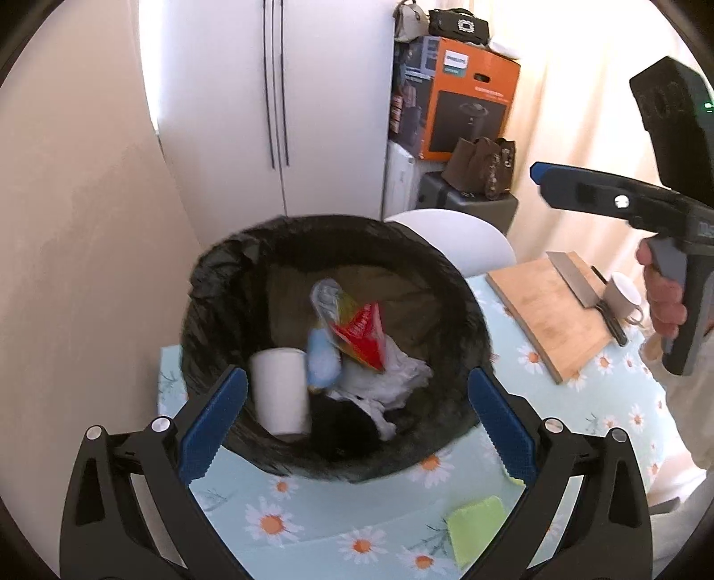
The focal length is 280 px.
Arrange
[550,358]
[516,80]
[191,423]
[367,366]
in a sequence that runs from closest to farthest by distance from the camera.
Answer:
1. [191,423]
2. [367,366]
3. [550,358]
4. [516,80]

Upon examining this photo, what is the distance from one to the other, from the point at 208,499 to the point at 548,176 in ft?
1.377

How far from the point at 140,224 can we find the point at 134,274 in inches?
4.54

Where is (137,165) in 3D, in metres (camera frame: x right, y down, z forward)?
(-0.454, -0.259, 0.389)

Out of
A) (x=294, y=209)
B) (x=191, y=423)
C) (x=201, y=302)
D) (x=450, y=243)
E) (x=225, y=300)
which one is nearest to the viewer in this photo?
(x=191, y=423)

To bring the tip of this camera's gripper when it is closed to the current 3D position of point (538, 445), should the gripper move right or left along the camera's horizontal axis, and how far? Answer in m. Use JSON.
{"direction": "right", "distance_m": 0.054}

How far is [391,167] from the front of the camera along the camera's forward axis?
1.225 meters

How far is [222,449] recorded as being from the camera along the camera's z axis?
0.271 metres

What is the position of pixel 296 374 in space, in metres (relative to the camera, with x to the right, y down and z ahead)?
(-0.063, 0.088, 0.273)

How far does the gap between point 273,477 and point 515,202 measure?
1.222 meters

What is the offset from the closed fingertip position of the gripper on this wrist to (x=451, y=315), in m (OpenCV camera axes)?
(0.087, -0.011, 0.110)

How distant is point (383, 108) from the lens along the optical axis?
1.030 meters

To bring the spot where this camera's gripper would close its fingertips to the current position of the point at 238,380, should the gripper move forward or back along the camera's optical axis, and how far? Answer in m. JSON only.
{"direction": "back", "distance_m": 0.031}

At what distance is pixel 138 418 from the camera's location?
26.2 cm

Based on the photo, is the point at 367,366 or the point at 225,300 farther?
the point at 367,366

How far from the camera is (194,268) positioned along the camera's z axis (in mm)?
209

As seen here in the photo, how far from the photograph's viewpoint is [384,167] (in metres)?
1.269

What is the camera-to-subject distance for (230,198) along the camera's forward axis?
109.2 centimetres

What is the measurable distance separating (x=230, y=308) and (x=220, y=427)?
0.169 m

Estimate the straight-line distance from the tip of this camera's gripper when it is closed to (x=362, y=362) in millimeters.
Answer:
173

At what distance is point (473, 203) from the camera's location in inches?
36.00

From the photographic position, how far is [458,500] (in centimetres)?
23.9

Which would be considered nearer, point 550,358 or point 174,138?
point 550,358

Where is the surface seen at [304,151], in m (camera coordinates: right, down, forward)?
(-0.227, -0.598, 1.071)

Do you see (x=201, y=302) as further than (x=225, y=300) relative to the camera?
No

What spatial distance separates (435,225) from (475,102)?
0.750 metres

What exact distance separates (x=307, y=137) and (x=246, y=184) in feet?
1.096
